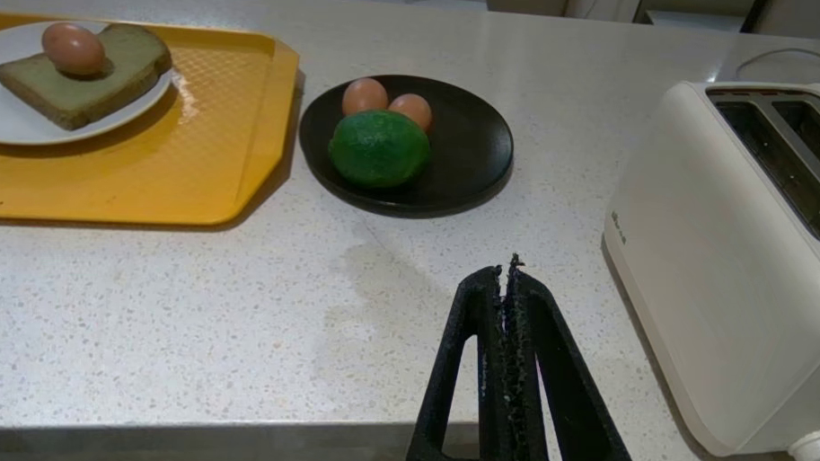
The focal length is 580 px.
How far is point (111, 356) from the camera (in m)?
0.393
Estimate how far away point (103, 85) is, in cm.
52.3
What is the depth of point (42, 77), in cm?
52.3
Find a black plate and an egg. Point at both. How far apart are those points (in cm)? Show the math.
Black plate: at (464, 174), depth ~ 53.4 cm
Egg: at (73, 47), depth ~ 51.0 cm
Gap across the image ~ 36.6 cm
Depth gap = 53.4 - 51.0 = 2.4 cm
Distance = sqrt(gap across the image**2 + depth gap**2) = sqrt(36.6**2 + 2.4**2) = 36.7 cm
